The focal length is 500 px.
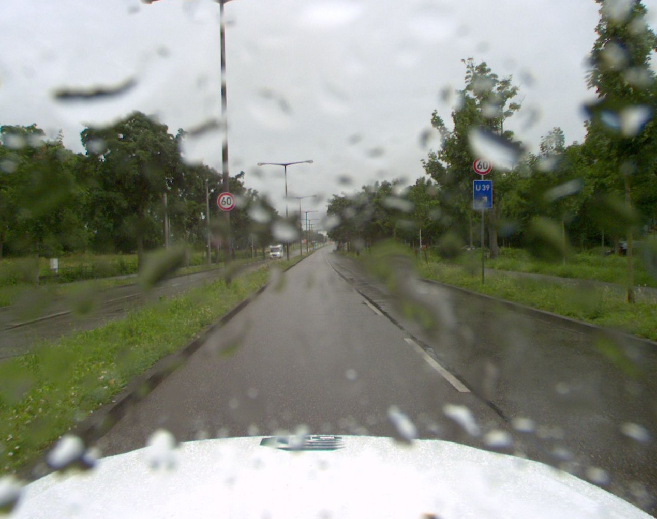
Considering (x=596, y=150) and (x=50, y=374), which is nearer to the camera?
(x=50, y=374)

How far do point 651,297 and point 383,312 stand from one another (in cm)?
545

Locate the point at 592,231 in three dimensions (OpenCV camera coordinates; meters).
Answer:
(30.80, -3.32, 61.58)

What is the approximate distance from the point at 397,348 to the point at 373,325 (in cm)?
208

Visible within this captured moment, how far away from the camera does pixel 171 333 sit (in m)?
7.40

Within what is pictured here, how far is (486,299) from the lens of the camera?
1454 centimetres

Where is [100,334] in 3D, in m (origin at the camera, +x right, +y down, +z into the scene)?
(-3.47, 1.11, 7.38)

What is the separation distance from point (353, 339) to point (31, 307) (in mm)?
15287

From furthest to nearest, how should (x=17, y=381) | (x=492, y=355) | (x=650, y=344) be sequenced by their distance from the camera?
(x=650, y=344) > (x=492, y=355) > (x=17, y=381)

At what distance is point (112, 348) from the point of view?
6.45 metres

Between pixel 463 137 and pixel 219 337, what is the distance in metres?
14.1

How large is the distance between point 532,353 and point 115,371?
5.49 meters

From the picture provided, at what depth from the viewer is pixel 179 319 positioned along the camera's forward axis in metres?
9.01

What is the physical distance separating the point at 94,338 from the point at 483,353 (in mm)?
5598

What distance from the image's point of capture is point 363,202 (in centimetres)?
5154

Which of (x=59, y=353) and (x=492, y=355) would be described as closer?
(x=59, y=353)

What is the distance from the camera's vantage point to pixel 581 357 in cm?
683

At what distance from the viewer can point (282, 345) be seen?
7.77 meters

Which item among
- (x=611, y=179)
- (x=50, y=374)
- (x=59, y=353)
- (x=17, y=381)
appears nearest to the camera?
(x=17, y=381)

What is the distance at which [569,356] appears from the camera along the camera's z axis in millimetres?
7035

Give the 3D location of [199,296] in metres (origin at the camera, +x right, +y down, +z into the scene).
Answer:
(-3.38, 0.93, 12.74)

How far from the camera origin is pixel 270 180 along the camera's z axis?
16579 millimetres

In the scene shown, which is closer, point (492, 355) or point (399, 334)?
point (492, 355)
